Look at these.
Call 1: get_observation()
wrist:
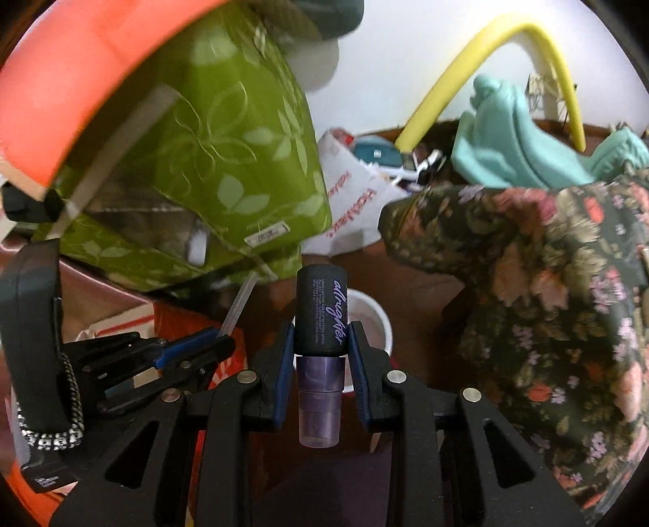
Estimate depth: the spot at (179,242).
33.1 centimetres
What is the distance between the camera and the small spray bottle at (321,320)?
11.0 centimetres
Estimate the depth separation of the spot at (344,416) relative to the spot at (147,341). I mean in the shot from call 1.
39.8 centimetres
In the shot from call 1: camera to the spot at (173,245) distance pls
32.4 centimetres
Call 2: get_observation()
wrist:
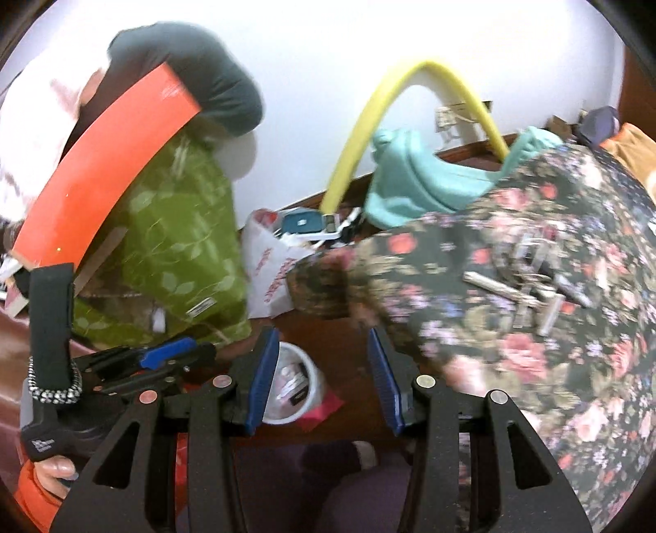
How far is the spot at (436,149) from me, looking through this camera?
87.2 centimetres
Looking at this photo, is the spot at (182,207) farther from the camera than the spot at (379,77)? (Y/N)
N
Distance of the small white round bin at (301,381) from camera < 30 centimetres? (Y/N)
N
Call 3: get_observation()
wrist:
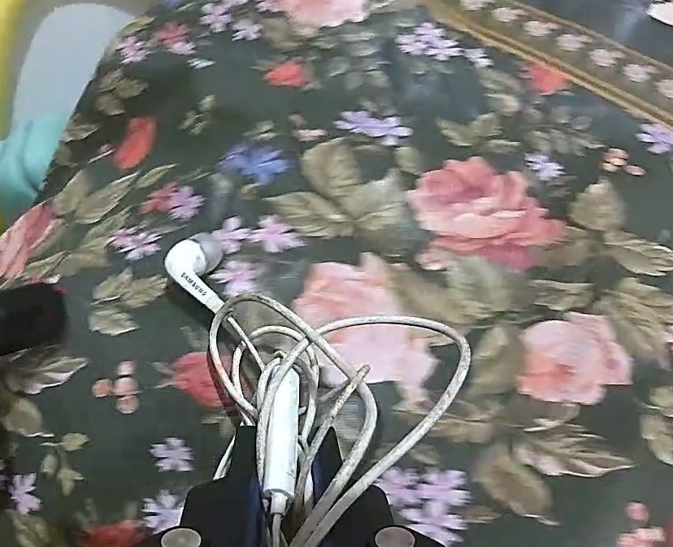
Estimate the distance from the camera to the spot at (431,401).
14.5 centimetres
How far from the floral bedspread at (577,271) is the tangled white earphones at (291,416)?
11.0 centimetres
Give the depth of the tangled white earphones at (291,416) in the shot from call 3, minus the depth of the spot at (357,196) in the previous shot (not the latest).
-81.6 centimetres
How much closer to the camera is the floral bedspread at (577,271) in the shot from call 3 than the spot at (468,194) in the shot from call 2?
44.3 centimetres
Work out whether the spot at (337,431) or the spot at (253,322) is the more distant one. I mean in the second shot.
the spot at (253,322)
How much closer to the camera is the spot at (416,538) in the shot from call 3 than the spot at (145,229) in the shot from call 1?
19.5 centimetres
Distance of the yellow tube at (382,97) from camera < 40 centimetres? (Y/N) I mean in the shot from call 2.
N
